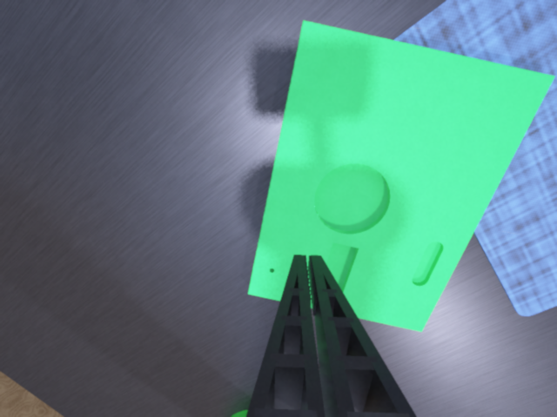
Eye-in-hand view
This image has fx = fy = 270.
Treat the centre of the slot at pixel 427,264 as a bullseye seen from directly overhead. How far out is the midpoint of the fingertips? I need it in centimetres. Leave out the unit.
10.8
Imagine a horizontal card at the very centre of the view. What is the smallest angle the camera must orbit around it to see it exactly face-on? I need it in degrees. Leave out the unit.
21
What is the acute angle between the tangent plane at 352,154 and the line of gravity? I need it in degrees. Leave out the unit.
90
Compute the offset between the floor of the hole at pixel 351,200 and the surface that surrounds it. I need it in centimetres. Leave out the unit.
0.5
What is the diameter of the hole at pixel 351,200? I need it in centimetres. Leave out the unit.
5.2
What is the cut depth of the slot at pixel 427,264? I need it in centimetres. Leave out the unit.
0.4
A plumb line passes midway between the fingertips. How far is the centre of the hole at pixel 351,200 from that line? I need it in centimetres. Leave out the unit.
3.4
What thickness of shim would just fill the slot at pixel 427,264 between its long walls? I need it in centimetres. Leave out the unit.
1.2
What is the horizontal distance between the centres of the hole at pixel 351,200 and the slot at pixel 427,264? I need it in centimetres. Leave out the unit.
7.8
